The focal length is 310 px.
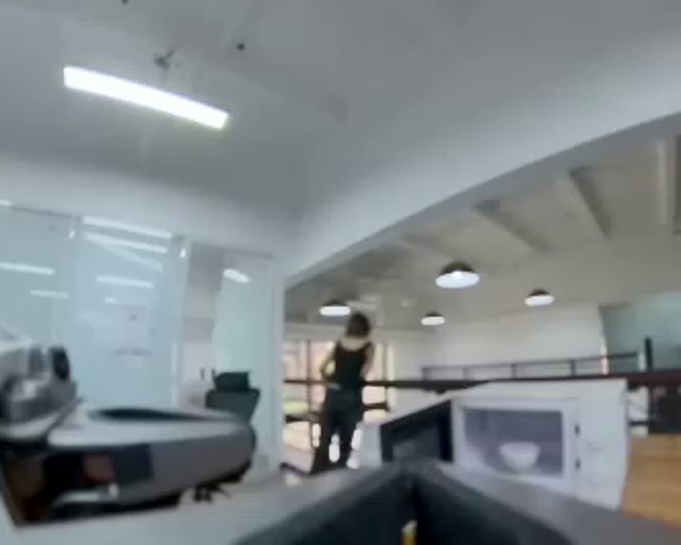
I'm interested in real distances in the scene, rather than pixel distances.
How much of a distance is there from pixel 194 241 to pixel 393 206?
2.054 m

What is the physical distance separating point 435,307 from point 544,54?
5346 millimetres

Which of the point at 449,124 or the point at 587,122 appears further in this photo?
the point at 449,124

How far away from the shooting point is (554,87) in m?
1.359

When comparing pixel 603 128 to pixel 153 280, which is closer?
pixel 603 128

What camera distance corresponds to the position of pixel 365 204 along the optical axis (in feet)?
8.508

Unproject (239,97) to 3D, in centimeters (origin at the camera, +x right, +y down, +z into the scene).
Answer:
(-99.5, -165.9, 283.8)

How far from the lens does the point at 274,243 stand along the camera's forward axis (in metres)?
3.579

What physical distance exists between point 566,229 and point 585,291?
1.168 meters

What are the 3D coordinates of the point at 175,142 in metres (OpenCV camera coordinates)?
(-1.780, -1.392, 3.190)

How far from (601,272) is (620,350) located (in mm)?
1415

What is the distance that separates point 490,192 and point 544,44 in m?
1.016

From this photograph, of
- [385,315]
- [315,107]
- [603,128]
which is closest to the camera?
[603,128]

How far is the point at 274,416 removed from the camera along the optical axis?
3105mm

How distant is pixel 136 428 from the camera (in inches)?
4.67

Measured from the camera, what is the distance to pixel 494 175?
159.9cm

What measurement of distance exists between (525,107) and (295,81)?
204.4cm

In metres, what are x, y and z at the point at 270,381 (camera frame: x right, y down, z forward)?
(-0.778, 1.145, 3.221)

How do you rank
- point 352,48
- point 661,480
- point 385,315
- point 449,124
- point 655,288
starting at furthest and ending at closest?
point 385,315
point 655,288
point 352,48
point 449,124
point 661,480

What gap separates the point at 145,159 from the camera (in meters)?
3.009

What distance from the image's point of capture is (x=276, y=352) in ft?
10.955

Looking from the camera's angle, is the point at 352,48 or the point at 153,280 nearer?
the point at 352,48

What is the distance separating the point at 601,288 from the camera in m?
4.101
